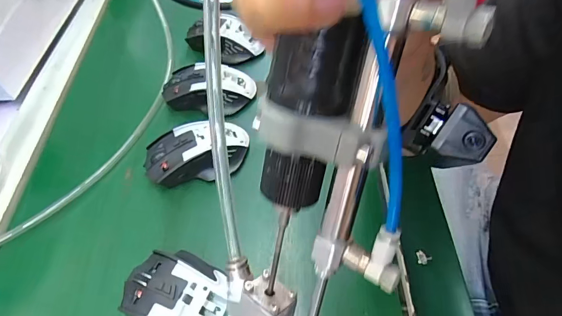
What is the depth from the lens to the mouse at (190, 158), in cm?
42.0
